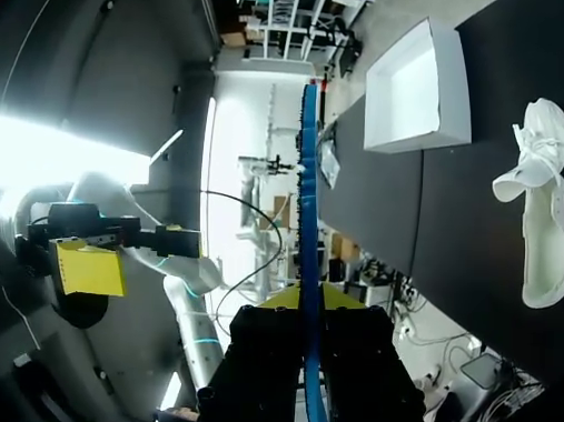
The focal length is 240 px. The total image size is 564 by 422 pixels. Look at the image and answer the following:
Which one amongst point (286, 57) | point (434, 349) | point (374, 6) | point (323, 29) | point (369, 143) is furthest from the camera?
point (286, 57)

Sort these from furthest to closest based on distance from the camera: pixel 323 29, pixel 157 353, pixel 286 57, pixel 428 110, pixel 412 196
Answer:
pixel 286 57 > pixel 157 353 > pixel 323 29 > pixel 412 196 > pixel 428 110

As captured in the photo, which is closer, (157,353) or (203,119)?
(157,353)

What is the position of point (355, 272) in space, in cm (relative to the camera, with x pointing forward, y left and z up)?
(225.9, -73.2, -63.6)

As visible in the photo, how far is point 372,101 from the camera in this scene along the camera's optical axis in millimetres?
674

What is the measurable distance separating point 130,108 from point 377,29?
3512 millimetres

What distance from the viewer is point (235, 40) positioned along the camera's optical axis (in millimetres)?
3788

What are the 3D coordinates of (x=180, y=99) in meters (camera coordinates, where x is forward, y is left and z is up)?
(4.246, 2.208, 2.291)

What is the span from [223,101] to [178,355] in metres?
5.580

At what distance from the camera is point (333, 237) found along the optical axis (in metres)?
3.057

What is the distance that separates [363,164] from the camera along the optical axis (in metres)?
0.963

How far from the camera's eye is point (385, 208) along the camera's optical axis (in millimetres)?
763

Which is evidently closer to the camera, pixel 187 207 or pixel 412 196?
pixel 412 196

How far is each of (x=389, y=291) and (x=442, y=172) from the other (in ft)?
5.430

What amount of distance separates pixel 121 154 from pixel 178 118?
316.1cm

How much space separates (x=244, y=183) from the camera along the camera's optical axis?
5.445ft

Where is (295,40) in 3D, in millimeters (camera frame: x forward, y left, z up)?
(3850, -152, 3433)

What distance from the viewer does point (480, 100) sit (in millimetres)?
309

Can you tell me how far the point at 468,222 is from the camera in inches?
14.65

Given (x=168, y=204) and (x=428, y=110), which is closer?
(x=428, y=110)

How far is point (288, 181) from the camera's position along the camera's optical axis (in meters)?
4.395

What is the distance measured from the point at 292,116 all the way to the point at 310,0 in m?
2.353

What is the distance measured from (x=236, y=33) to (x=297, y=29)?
1282 mm
